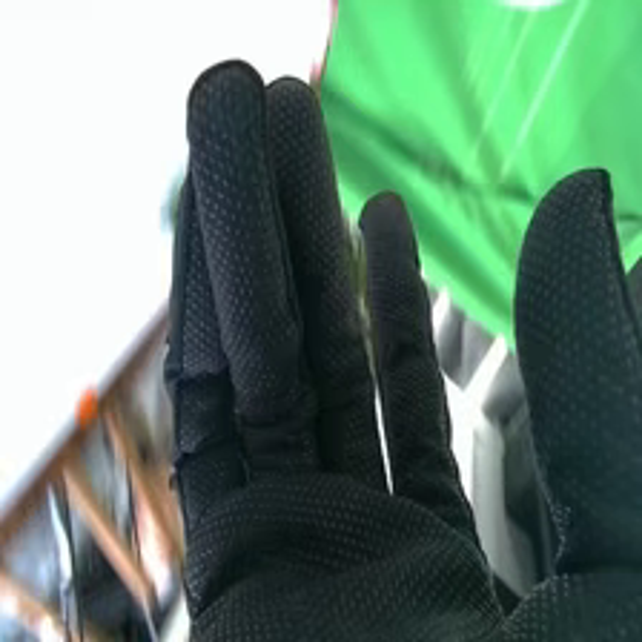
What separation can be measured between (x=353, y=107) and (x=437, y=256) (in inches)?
18.22

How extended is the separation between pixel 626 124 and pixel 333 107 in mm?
904

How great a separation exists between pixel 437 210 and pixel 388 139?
24.6 cm

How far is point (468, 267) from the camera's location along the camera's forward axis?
4.123 ft

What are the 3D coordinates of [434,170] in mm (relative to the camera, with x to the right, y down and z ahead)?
(407, -308, 1194)

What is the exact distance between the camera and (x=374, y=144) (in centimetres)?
119.4

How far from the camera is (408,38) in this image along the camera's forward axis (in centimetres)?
106.0

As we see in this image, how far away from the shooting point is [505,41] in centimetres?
101.1

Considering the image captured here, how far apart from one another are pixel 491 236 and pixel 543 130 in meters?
0.247

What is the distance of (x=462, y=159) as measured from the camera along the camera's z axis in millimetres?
1158

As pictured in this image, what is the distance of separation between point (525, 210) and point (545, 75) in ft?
0.826

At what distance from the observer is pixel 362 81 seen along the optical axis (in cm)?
111.8

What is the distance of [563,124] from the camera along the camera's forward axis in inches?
40.51

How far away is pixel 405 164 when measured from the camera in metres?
1.209

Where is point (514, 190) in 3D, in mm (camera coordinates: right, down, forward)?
(671, -254, 1134)

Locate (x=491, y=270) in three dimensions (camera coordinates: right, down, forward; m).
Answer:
(0.638, -0.103, 1.229)

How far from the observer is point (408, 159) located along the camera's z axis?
120.1cm

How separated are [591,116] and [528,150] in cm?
16.9
